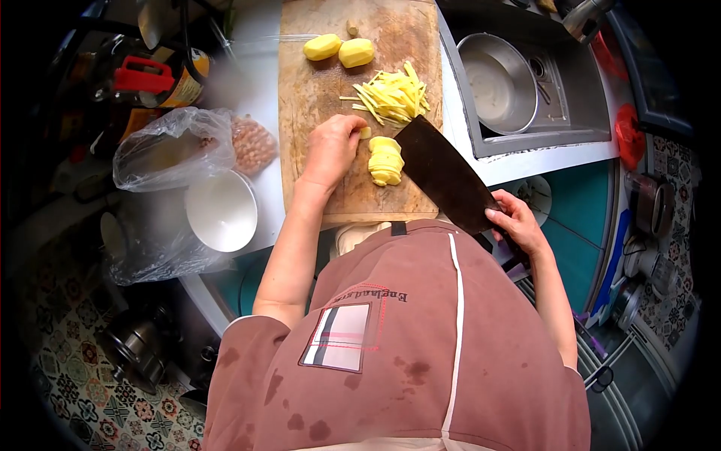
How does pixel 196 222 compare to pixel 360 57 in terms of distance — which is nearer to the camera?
pixel 360 57

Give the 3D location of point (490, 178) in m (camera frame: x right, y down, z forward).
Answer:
(0.282, -0.125, 0.410)

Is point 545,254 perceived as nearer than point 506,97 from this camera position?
Yes

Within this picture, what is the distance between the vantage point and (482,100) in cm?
51.2

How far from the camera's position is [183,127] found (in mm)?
199

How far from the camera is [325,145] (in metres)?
0.28

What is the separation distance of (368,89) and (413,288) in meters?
0.30

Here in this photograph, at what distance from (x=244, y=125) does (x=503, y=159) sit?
51.6 centimetres

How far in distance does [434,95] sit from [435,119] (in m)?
0.04

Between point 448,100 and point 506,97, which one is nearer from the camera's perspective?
point 448,100

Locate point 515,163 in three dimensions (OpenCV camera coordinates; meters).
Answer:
(0.347, -0.162, 0.393)

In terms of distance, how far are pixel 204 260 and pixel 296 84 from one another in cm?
38.3

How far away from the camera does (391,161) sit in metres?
0.34

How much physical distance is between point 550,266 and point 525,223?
3.29 inches

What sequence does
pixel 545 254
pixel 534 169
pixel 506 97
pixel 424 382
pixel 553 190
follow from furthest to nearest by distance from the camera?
pixel 553 190 > pixel 506 97 > pixel 534 169 > pixel 545 254 > pixel 424 382

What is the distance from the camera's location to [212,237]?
36.2 cm

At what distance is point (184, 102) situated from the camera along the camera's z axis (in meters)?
0.25

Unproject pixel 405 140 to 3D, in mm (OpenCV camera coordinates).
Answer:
(78, -150, 327)

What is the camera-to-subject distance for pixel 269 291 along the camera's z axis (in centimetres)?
30.7

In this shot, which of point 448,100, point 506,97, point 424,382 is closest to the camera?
point 424,382

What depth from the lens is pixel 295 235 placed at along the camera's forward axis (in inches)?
11.86

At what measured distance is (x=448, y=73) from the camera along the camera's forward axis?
0.33 m

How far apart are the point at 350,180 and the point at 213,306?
49.5 cm
